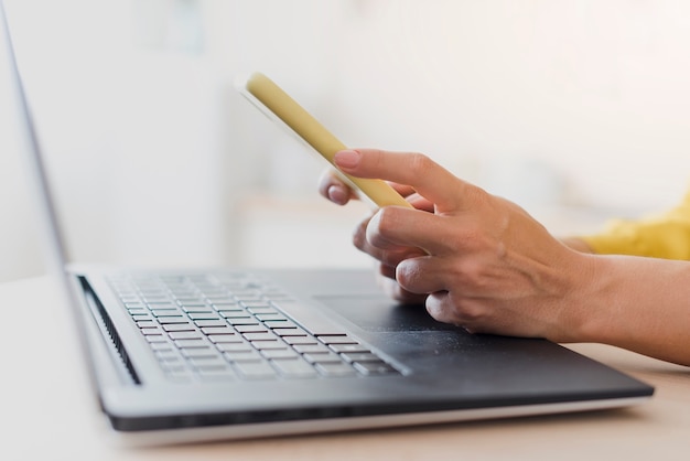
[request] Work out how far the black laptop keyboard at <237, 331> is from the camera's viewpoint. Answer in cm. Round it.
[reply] 79
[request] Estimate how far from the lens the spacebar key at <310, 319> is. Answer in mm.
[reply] 854
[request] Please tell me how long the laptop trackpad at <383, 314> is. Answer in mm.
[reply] 103
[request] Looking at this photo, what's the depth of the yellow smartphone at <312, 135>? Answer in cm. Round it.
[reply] 83
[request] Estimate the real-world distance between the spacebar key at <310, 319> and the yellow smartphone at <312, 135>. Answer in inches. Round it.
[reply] 5
